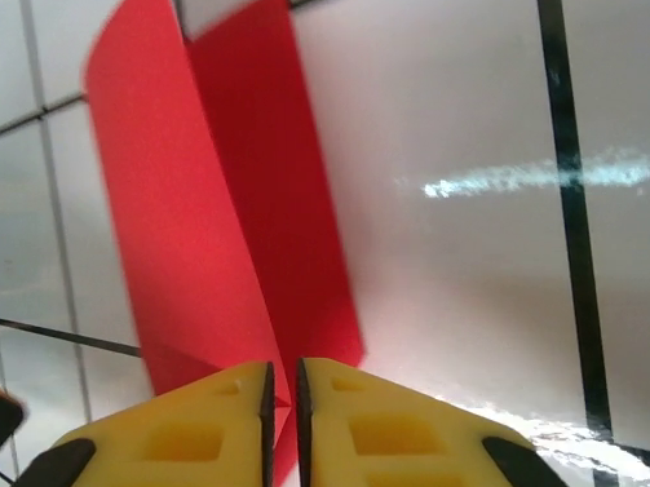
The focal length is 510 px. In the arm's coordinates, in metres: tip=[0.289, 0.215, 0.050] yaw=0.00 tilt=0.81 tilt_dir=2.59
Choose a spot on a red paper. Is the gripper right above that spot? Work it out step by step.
Red paper: at (216, 182)
Spot straight below the gripper: (389, 332)
Gap right in the image ≈ -0.047 m
Gap up in the image ≈ 0.035 m
Image right, in the arm's axes = (cos(yaw), sin(yaw)) = (cos(0.00), sin(0.00)) = (1.000, 0.000)
Image up, in the arm's axes = (-sin(yaw), cos(yaw)) = (0.000, 1.000)
Move = gap right × image right + gap up × image up = -0.047 × (1.000, 0.000) + 0.035 × (0.000, 1.000) = (-0.047, 0.035) m
Target = tip + move = (0.289, 0.215) + (-0.047, 0.035) = (0.242, 0.250) m
Distance to move = √((-0.047)² + 0.035²) = 0.059 m
Lined up (within 0.02 m)? 0.059 ≥ 0.02, so no
